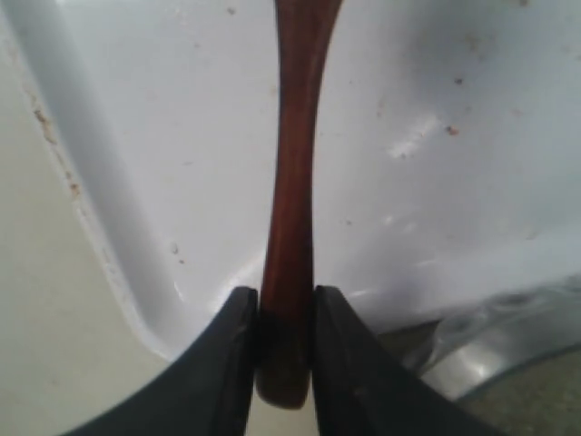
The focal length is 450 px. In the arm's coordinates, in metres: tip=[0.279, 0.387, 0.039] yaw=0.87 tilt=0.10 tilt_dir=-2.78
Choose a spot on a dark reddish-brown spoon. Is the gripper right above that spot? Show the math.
Dark reddish-brown spoon: at (305, 22)
Where the gripper would land: (287, 318)
Error right in the image ≈ 0.002 m
Error up in the image ≈ 0.074 m
Image right, in the arm's axes = (cos(yaw), sin(yaw)) = (cos(0.87), sin(0.87)) = (0.645, 0.764)
Image up, in the arm's axes = (-sin(yaw), cos(yaw)) = (-0.764, 0.645)
Move = error right * image right + error up * image up = 0.002 * (0.645, 0.764) + 0.074 * (-0.764, 0.645) = (-0.055, 0.049) m
Goal = tip + move = (0.279, 0.387) + (-0.055, 0.049) = (0.224, 0.436) m
Length of the move = sqrt((-0.055)^2 + 0.049^2) = 0.074 m
Lined up (within 0.02 m)? 0.074 >= 0.02, so no
